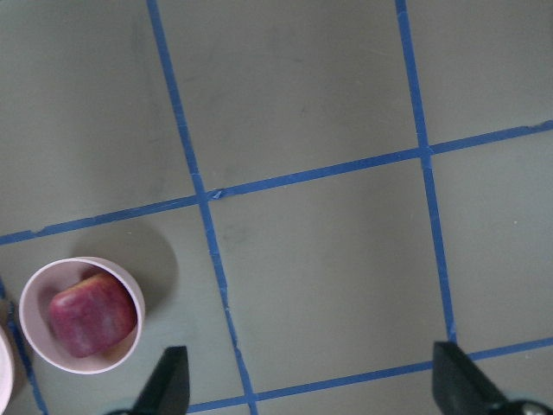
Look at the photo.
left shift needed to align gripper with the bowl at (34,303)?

Yep.

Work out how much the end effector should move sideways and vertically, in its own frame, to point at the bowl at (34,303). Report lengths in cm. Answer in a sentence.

In the tool frame, pointing the fingers straight at the bowl at (34,303) calls for a shift of 26.0cm left and 6.3cm down.

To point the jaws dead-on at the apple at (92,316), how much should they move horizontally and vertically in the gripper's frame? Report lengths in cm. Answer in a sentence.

The alignment correction needed for the apple at (92,316) in gripper coordinates is 18.9cm left and 6.5cm down.

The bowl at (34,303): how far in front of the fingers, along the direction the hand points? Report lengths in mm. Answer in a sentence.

Moving straight along its axis, the tool tip reaches the level of the bowl at (34,303) after 236mm.

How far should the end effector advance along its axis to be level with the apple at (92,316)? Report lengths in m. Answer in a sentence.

Along the tool axis, the apple at (92,316) sits beyond the tool tip by 0.208m.

